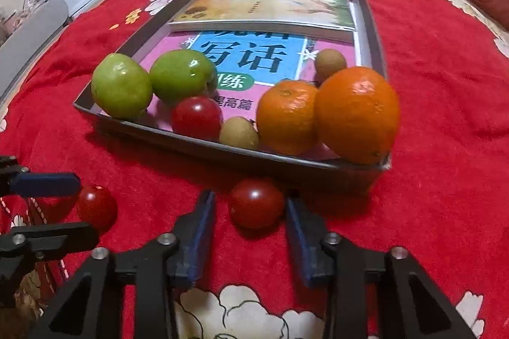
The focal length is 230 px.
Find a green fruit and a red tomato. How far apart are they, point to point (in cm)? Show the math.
Green fruit: pixel (120, 86), depth ≈ 12.1 cm
Red tomato: pixel (256, 200), depth ≈ 10.6 cm
Offset in the image plane ≈ 10.3 cm
Depth offset = 12.1 - 10.6 = 1.5 cm
Total distance = sqrt(offset in the image plane^2 + depth offset^2) = sqrt(10.3^2 + 1.5^2) = 10.4 cm
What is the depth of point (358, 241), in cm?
9.9
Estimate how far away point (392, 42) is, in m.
0.181
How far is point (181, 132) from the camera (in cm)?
12.9
